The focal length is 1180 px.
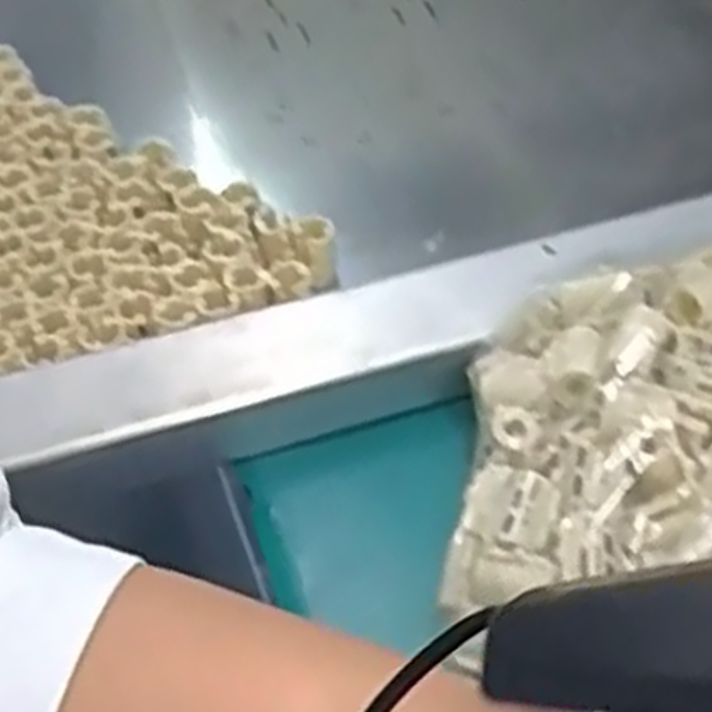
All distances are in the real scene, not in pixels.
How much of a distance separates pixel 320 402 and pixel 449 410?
44 millimetres

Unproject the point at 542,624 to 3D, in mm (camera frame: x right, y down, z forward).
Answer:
(29, 42, 182)

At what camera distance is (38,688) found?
0.222m

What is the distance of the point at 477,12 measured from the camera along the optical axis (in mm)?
534

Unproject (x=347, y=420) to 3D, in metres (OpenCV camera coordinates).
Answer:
(-0.002, 0.021, 0.370)

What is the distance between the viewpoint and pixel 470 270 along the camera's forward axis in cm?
38.5

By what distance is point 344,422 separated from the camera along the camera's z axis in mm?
370

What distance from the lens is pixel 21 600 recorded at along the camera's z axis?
0.238 metres

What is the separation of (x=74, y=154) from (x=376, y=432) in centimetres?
15.8

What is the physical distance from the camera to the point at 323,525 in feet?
1.285

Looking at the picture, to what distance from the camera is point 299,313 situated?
0.377 meters

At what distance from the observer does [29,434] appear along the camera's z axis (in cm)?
34.6

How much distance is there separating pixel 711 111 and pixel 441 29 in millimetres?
127

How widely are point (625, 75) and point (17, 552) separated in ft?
1.103

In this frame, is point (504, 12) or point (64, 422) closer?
point (64, 422)

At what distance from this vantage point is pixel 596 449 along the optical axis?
30.4cm

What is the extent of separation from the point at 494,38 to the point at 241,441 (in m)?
0.243

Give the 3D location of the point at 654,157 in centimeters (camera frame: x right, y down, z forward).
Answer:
(11.6, -7.6, 45.5)

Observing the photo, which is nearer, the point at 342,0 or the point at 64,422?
the point at 64,422

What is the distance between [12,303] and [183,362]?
6.5 centimetres
